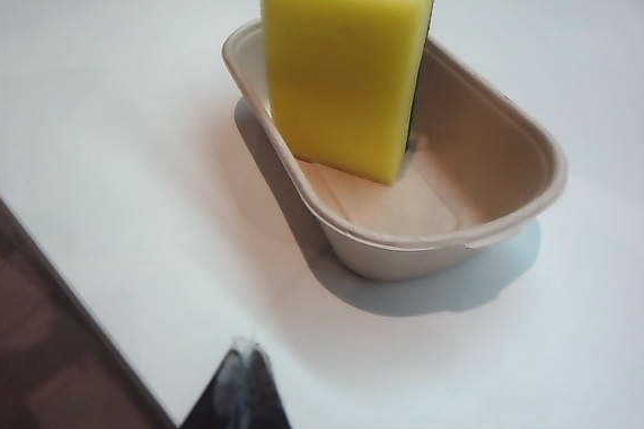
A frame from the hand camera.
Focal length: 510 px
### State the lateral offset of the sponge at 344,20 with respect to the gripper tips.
right 2.8 cm

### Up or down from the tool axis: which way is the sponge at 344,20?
up

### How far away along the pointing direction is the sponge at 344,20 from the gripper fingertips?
about 14.8 cm

